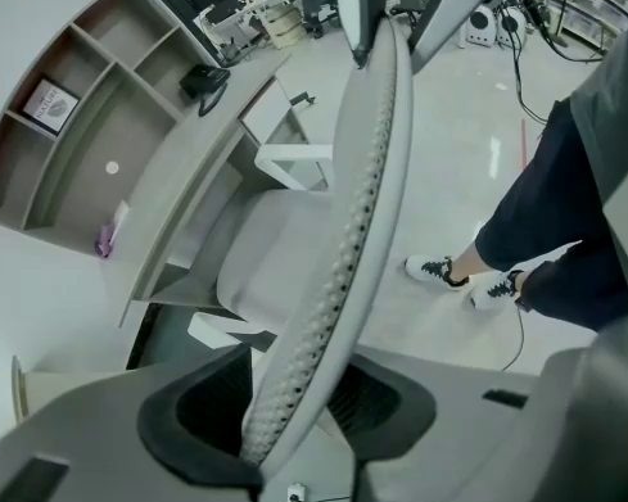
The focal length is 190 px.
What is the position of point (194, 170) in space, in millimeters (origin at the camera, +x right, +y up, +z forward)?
(-300, 211, 415)

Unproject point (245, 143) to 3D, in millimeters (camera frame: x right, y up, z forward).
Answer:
(-226, 377, 591)

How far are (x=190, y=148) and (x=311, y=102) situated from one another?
132.4 cm

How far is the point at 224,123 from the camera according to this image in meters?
0.439

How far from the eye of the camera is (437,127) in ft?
3.301

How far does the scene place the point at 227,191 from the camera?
3.146 ft

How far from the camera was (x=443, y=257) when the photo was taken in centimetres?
83.6

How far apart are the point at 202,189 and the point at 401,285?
2.899ft

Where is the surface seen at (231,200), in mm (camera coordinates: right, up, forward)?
(-431, 269, 947)

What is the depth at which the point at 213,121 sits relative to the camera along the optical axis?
0.465 metres

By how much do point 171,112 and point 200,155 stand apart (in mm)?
378

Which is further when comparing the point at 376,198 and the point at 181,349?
the point at 181,349

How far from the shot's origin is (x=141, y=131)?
508 mm

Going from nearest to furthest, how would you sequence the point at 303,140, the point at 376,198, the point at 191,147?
the point at 376,198 < the point at 191,147 < the point at 303,140

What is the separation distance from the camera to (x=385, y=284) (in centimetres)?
88.8

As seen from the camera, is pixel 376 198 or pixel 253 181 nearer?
pixel 376 198

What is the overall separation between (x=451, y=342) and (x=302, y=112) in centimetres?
178.0

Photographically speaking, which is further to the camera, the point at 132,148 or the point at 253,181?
the point at 253,181

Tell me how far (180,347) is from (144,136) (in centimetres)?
102.4

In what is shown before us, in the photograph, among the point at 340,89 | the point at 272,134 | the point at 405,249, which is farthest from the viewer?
the point at 340,89

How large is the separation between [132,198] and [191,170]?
0.390 m

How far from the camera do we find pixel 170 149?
52.6 cm

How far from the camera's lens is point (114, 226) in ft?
1.660
